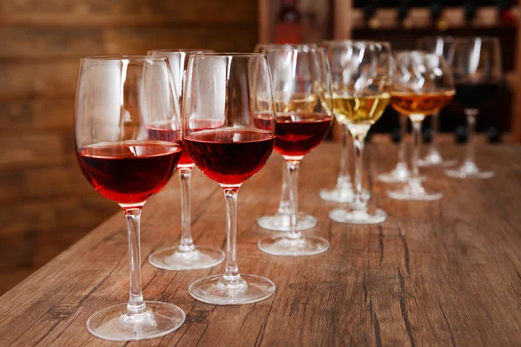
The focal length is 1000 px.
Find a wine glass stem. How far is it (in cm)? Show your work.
Location: (135, 261)
Endpoints: (133, 207), (136, 313)
Size in the image = √((136 − 133)² + (313 − 207)²) = 106 px
True size ≈ 7.9 cm
Depth = focal length × true size / size in the image = 1000 × 7.9 / 106 = 74.5 cm
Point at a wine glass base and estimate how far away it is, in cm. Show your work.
Location: (136, 322)
Endpoints: (87, 327), (185, 317)
Size in the image = √((185 − 87)² + (327 − 317)²) = 99 px
True size ≈ 7.3 cm
Depth = focal length × true size / size in the image = 1000 × 7.3 / 99 = 73.7 cm
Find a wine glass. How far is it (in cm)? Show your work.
Location: (128, 168)
Endpoints: (121, 56), (136, 337)
Size in the image = √((136 − 121)² + (337 − 56)²) = 281 px
True size ≈ 20.3 cm
Depth = focal length × true size / size in the image = 1000 × 20.3 / 281 = 72.2 cm
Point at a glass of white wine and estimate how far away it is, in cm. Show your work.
Location: (359, 110)
Endpoints: (359, 223), (360, 42)
Size in the image = √((360 − 359)² + (223 − 42)²) = 181 px
True size ≈ 19.4 cm
Depth = focal length × true size / size in the image = 1000 × 19.4 / 181 = 107.2 cm
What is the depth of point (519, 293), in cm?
80.8
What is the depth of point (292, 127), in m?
0.940
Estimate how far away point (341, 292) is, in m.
0.808
